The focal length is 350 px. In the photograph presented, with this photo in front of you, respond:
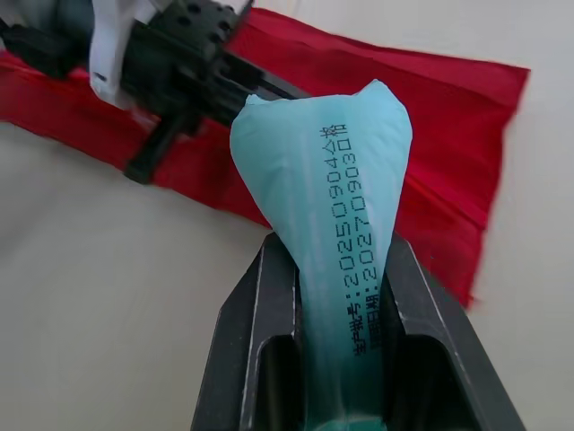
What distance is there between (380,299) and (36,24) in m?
0.185

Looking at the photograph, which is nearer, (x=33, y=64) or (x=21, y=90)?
(x=33, y=64)

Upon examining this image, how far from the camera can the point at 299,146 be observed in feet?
0.240

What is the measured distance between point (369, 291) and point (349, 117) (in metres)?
0.038

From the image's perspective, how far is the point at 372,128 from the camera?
7.7cm

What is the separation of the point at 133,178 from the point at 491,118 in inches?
8.35

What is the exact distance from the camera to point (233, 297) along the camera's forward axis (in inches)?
2.45

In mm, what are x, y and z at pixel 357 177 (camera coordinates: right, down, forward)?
(13, -7, 69)

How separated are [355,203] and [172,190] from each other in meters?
0.177

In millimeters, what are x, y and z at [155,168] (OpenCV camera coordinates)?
(-66, -23, 174)

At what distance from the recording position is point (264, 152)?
76 millimetres

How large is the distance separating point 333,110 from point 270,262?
0.118 feet

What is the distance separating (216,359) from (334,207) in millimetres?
33

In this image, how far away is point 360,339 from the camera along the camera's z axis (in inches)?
2.45

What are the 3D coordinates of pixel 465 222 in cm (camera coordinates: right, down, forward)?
(9.6, 0.4, 19.0)

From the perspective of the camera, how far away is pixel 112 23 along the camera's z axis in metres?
0.141

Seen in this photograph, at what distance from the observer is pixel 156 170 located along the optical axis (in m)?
0.175

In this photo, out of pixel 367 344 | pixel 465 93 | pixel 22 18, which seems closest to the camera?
pixel 367 344

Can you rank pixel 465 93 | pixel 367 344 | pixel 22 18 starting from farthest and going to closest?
pixel 465 93, pixel 22 18, pixel 367 344

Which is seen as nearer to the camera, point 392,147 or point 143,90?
point 392,147

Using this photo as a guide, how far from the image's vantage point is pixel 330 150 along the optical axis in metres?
0.071

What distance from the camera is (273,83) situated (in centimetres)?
17.9

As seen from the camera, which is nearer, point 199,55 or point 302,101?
point 302,101
